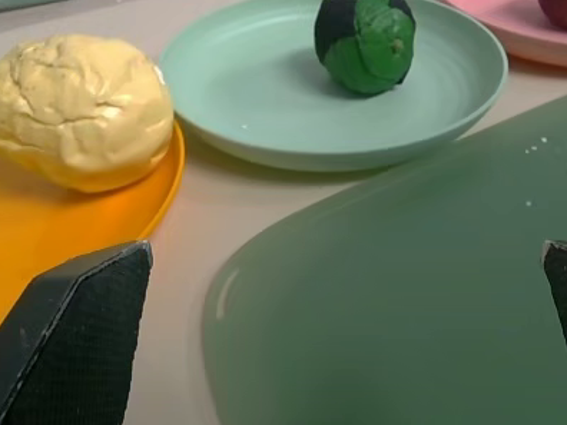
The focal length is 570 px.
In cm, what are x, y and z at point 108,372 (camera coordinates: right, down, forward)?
(-2.5, 2.2, 8.0)

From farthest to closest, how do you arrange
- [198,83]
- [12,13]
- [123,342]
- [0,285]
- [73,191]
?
1. [12,13]
2. [198,83]
3. [73,191]
4. [0,285]
5. [123,342]

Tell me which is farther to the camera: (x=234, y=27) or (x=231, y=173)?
(x=234, y=27)

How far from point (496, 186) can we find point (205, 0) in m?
0.301

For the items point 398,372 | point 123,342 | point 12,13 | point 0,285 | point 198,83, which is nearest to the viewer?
point 123,342

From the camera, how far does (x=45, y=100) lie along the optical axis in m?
0.222

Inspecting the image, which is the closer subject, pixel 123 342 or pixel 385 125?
pixel 123 342

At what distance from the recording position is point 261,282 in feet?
0.706

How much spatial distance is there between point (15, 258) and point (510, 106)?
0.832 ft

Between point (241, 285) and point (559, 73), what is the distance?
23.5 cm

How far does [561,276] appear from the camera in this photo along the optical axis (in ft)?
0.311

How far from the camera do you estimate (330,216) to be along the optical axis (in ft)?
0.791

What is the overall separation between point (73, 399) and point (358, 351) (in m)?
0.131

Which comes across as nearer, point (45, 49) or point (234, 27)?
point (45, 49)

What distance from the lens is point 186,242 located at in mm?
237

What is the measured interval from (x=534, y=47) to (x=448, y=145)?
98mm

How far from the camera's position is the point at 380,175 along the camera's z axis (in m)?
0.260

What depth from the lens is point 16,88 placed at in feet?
0.731

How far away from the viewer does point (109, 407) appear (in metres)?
0.080

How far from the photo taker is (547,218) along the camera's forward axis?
0.230 meters

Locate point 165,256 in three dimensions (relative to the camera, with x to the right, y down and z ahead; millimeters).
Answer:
(-48, 18, 232)

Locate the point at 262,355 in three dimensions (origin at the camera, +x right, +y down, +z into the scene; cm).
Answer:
(-0.7, 4.8, 19.0)

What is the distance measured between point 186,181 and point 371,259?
100 millimetres
